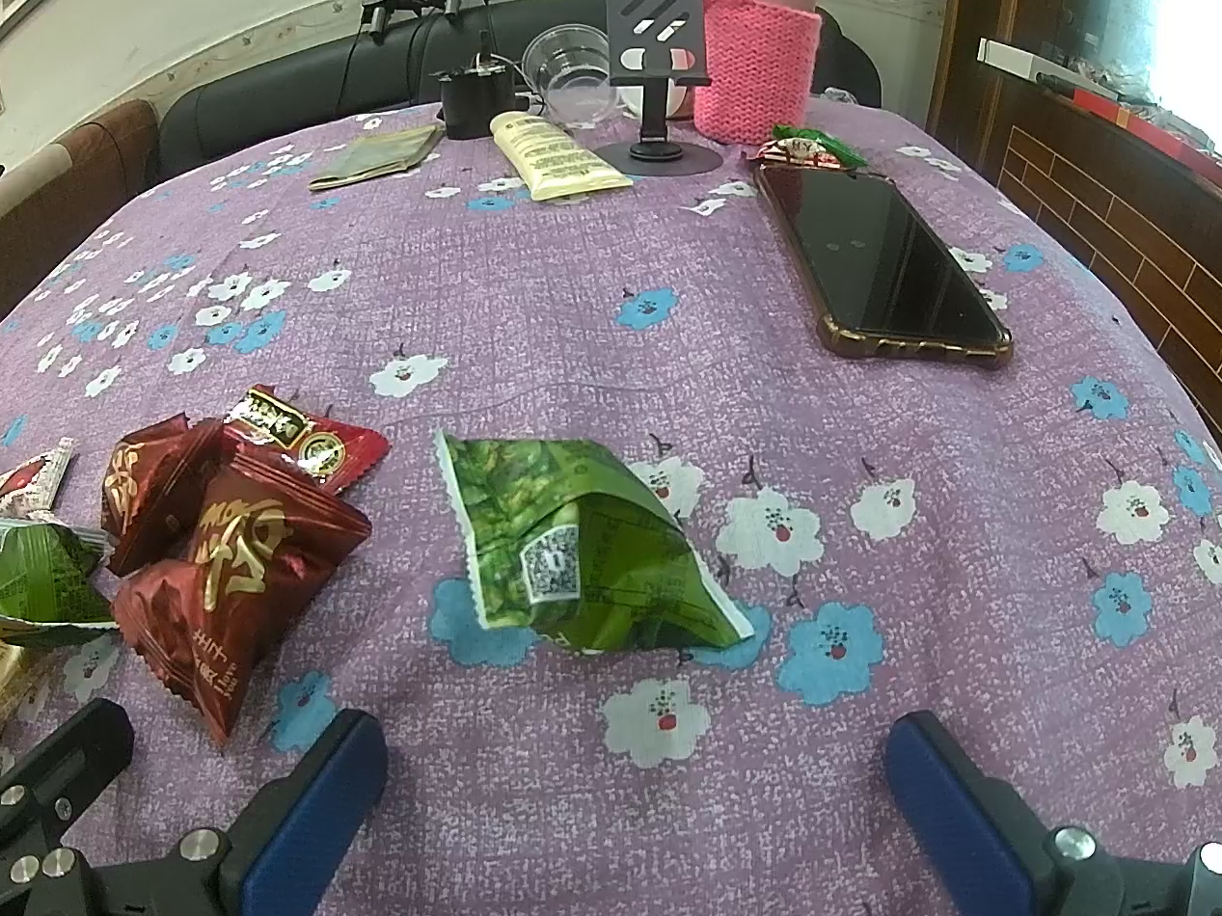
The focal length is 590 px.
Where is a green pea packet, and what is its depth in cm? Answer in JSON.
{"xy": [575, 547], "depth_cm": 9.9}
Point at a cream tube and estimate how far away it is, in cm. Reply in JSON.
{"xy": [556, 154], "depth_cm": 27.0}
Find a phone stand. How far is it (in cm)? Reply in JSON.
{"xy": [655, 72], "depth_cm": 26.4}
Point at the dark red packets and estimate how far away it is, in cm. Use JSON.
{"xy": [235, 555], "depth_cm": 10.4}
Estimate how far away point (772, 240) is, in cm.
23.0
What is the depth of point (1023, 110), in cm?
71.7
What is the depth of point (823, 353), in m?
0.184
